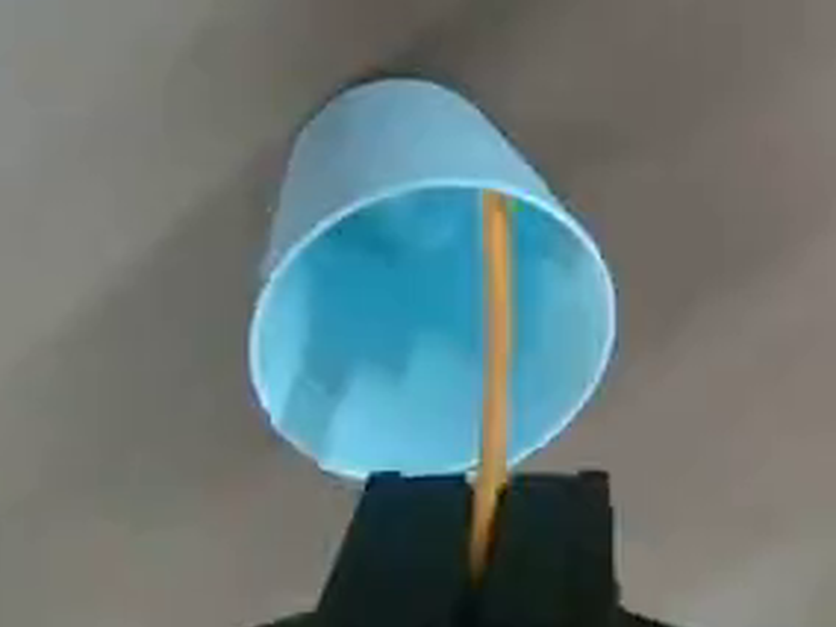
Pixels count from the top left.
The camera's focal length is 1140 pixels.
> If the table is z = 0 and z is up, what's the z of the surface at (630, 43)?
0.0 centimetres
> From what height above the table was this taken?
27.6 centimetres
